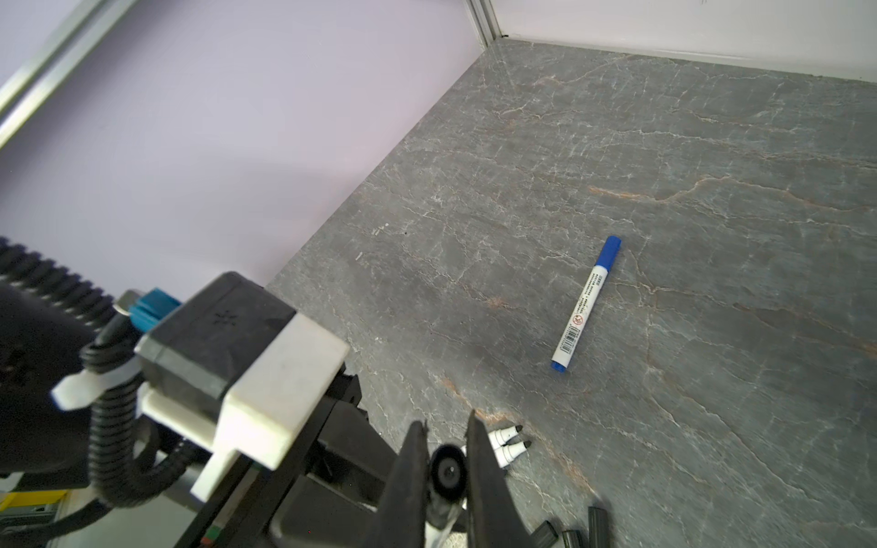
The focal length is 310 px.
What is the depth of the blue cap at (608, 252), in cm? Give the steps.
True size ≈ 3.3 cm
Edge pixels: (602, 266), (616, 236)
Size in pixels = sqrt((616 - 602)^2 + (266 - 236)^2) = 33 px
Distance = focal length * true size / size in pixels = 310 * 3.3 / 33 = 31.0 cm
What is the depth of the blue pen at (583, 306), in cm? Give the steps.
True size ≈ 13.8 cm
Edge pixels: (556, 369), (615, 236)
Size in pixels = sqrt((615 - 556)^2 + (369 - 236)^2) = 145 px
Distance = focal length * true size / size in pixels = 310 * 13.8 / 145 = 29.5 cm
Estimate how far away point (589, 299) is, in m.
0.292
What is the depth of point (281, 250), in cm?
65.2
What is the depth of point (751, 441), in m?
0.210
